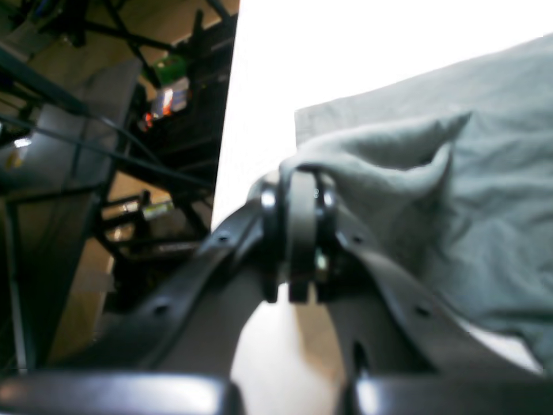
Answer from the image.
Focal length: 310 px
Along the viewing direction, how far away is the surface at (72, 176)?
54.3 cm
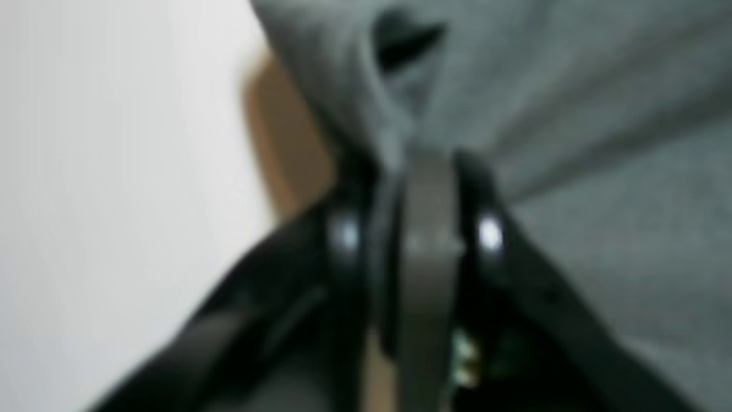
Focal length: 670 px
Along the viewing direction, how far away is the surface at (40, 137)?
17.7 cm
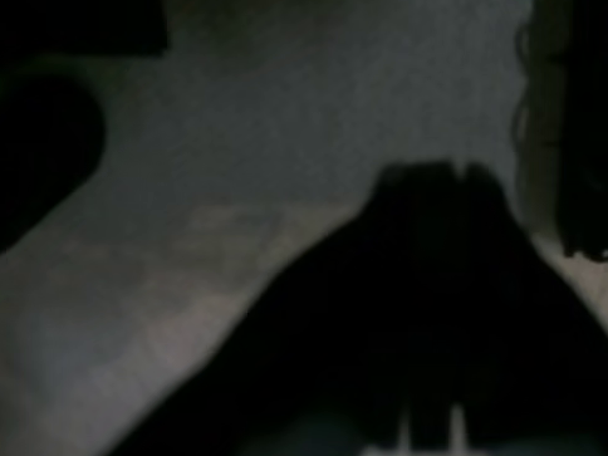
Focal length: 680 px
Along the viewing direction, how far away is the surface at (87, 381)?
107.8 cm
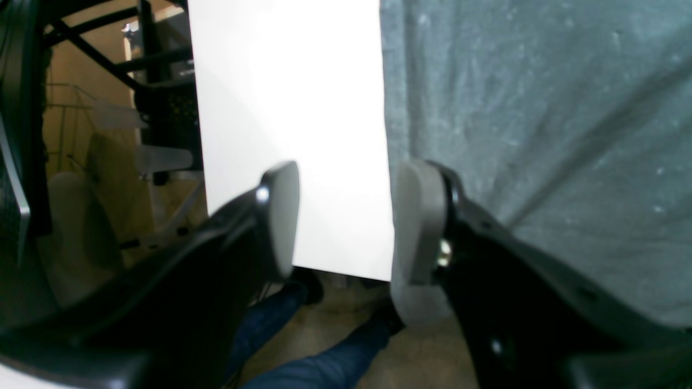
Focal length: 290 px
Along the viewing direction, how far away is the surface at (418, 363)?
106.7 cm
